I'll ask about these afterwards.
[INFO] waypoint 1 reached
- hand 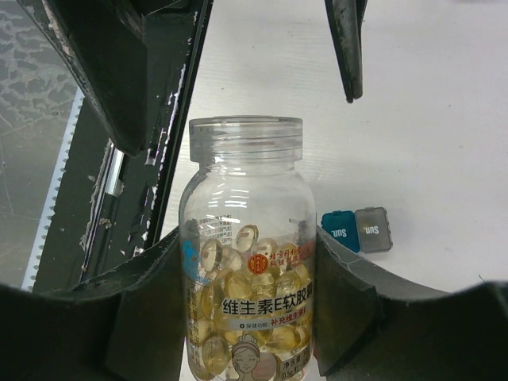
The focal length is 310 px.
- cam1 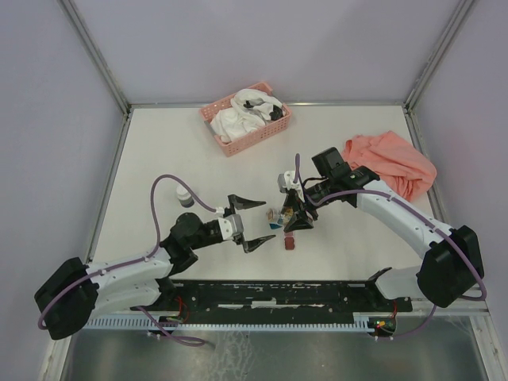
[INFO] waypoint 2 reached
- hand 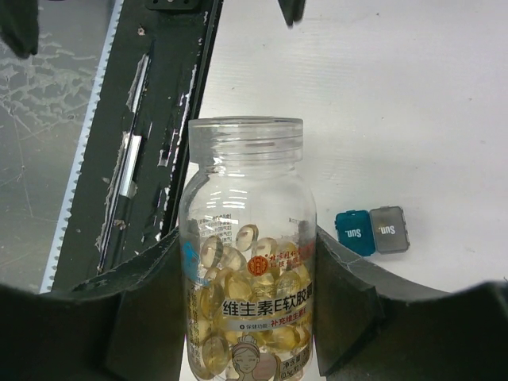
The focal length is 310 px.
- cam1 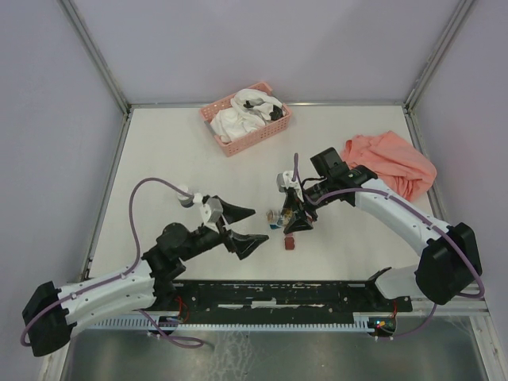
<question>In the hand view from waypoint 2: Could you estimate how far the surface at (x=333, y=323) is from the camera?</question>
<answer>Looks like 9.4 centimeters.</answer>
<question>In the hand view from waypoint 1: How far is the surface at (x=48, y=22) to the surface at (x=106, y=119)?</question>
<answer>About 3.6 centimeters apart.</answer>
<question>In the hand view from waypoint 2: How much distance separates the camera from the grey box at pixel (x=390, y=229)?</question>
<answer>Around 26.3 centimeters.</answer>
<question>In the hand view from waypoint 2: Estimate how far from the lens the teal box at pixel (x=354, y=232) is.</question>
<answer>Depth: 26.7 centimeters.</answer>
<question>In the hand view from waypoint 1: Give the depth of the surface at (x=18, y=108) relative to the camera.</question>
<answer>The camera is 36.6 centimeters from the surface at (x=18, y=108).</answer>
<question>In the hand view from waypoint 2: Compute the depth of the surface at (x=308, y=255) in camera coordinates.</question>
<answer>Roughly 10.4 centimeters from the viewpoint.</answer>
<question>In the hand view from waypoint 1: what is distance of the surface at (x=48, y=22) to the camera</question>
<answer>It's about 10.7 centimeters away.</answer>
